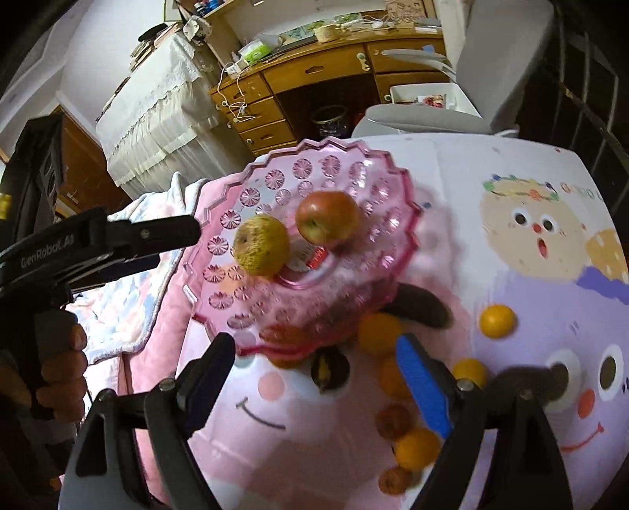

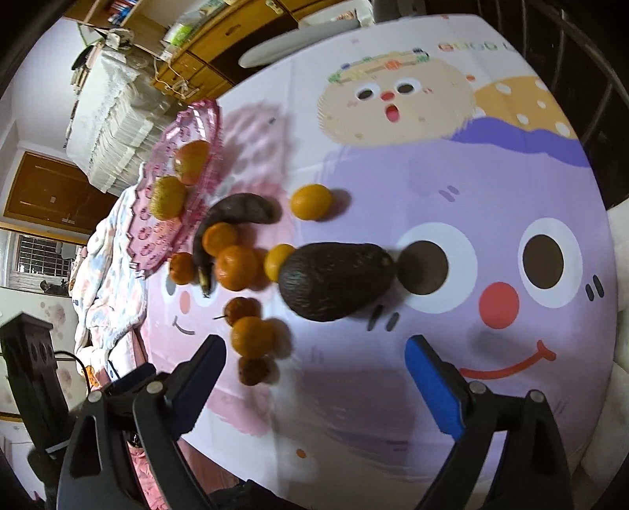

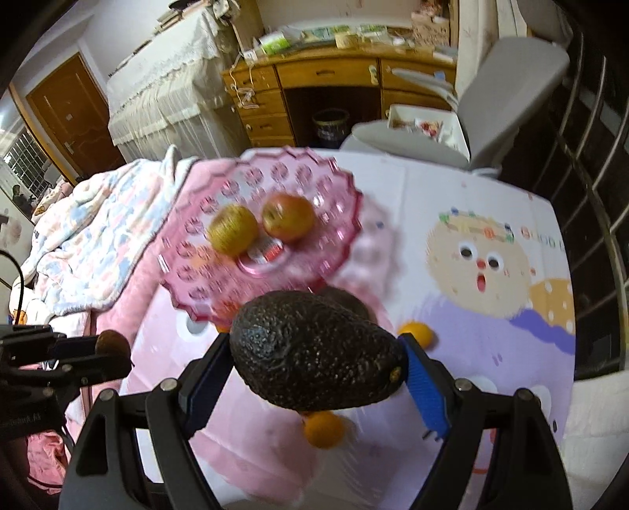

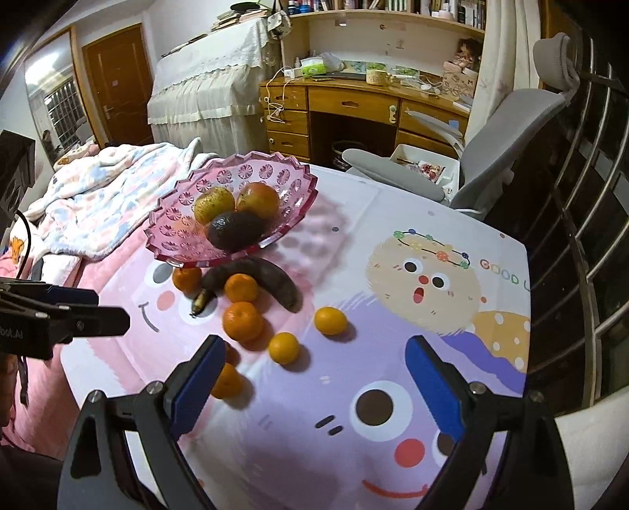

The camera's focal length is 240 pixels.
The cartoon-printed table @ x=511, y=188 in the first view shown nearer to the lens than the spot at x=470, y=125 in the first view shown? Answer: Yes
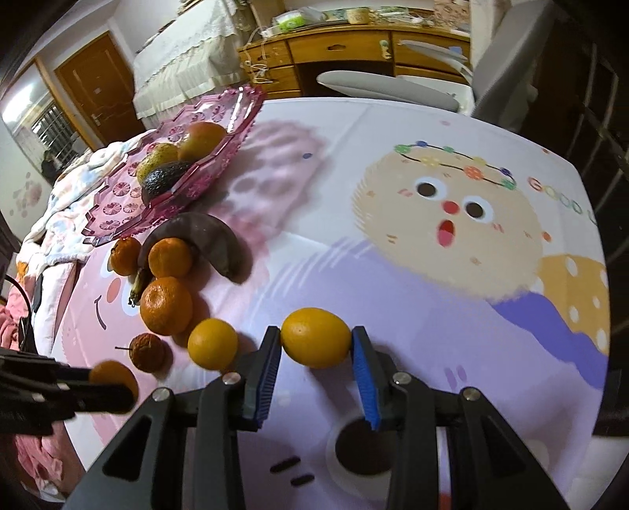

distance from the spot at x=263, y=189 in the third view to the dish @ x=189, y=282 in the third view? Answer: ~18.5cm
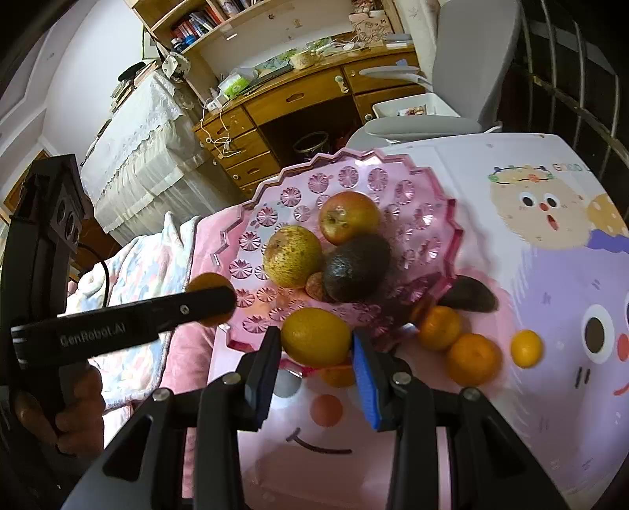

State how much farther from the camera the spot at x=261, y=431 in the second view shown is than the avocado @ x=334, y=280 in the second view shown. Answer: ~7.3cm
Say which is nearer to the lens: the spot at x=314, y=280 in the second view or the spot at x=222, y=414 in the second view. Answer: The spot at x=314, y=280 in the second view
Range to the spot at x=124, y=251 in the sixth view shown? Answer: ~96.8cm
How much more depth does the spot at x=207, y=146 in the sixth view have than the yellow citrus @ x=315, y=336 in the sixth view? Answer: ~99.9cm
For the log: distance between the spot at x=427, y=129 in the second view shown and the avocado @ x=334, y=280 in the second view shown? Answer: ~16.1cm
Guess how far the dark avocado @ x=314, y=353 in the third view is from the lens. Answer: ~9.2cm
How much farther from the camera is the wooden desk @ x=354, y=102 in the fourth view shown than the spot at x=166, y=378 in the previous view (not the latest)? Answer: 79.0cm
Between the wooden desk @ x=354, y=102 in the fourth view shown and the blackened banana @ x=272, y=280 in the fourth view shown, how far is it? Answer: ~107.8cm
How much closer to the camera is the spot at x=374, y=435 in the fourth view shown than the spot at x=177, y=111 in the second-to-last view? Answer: 108.9cm
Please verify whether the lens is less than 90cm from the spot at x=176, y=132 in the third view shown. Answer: No
